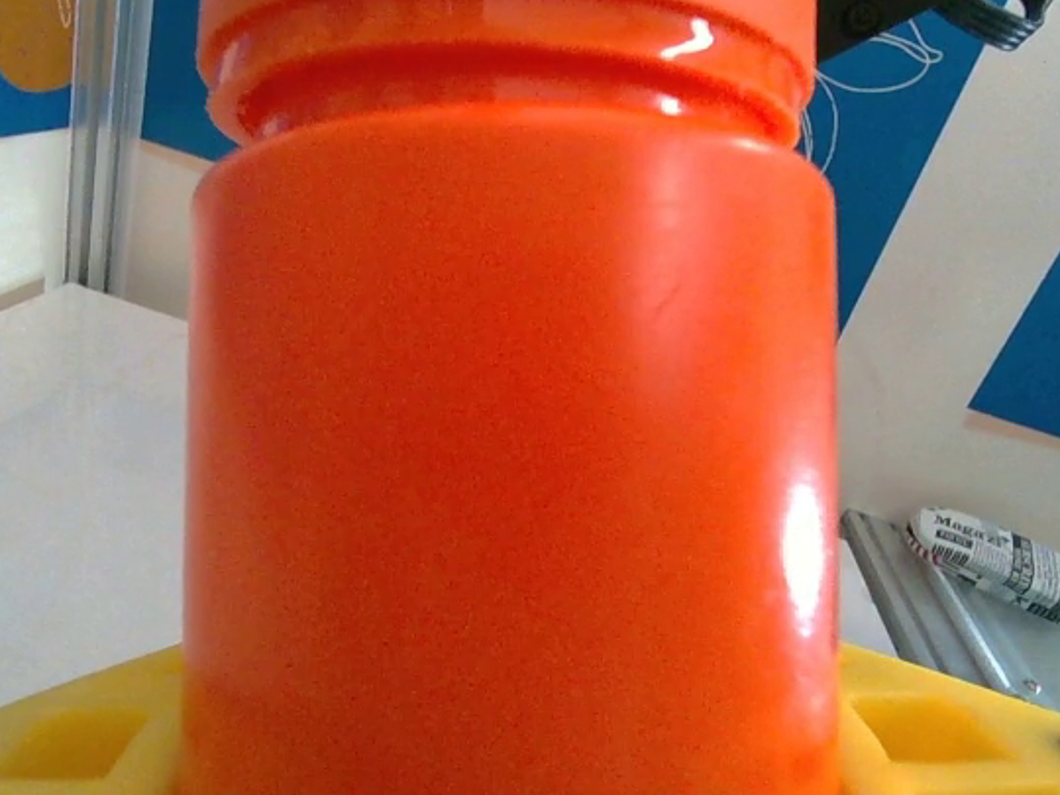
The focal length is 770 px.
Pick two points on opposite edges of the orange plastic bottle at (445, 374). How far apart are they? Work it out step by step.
Real span ≈ 4.9 cm
Endpoints: (193, 374), (831, 374)
Span in the image = 831 - 193 = 638 px
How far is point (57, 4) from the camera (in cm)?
58.5
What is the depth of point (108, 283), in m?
0.713
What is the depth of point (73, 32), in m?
0.611
